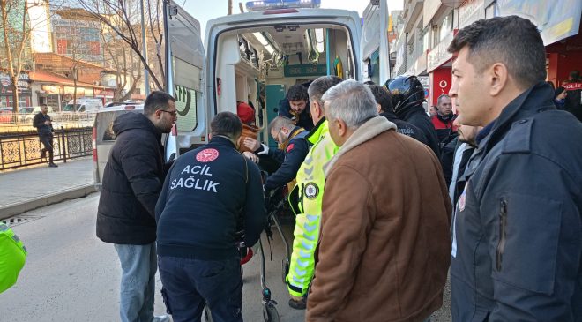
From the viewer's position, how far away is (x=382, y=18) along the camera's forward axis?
4293mm

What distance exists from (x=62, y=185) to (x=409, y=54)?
28335mm

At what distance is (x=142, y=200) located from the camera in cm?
268

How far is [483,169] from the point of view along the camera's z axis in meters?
1.11

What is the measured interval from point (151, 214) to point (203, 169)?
61 centimetres

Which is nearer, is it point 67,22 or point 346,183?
point 346,183

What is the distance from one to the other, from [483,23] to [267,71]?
282 inches

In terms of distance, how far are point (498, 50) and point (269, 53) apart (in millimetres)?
6821

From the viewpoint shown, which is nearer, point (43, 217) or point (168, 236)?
point (168, 236)

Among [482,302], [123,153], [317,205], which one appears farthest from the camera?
[123,153]

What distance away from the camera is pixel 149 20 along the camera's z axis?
12.9 m

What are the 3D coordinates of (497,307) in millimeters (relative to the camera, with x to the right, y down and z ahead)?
(522, 370, 1041)

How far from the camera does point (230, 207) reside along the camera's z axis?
2396mm

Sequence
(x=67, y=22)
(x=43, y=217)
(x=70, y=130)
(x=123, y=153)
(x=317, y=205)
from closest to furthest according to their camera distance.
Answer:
(x=317, y=205), (x=123, y=153), (x=43, y=217), (x=70, y=130), (x=67, y=22)

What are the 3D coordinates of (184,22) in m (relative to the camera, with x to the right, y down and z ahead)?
(-1.16, -1.51, 4.49)

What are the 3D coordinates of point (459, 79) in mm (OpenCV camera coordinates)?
(529, -254, 1291)

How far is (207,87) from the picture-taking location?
4.92m

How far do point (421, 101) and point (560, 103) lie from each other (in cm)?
253

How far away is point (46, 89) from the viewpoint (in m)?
36.5

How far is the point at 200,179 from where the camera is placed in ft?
7.73

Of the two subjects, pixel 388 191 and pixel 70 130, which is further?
pixel 70 130

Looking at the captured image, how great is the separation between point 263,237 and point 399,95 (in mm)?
2397

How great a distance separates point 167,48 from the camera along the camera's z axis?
4.05 m
